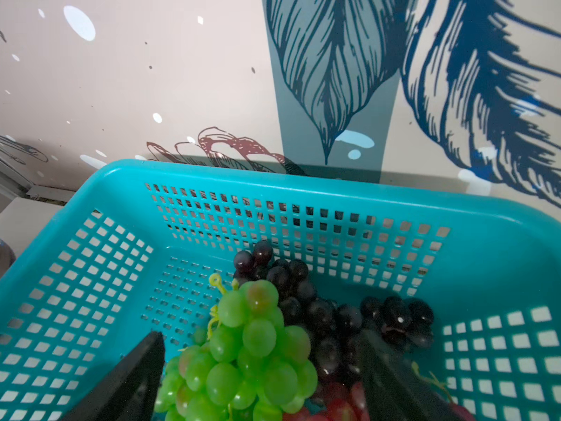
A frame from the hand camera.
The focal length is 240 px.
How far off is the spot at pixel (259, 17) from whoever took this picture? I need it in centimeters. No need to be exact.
15 cm

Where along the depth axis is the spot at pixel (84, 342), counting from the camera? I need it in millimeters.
204 mm

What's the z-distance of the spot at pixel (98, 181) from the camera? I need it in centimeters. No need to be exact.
21 cm

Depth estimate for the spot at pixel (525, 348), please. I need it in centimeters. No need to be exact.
13 cm

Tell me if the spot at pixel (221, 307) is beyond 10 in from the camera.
No

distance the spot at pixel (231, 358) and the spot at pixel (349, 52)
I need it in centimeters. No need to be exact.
19 cm

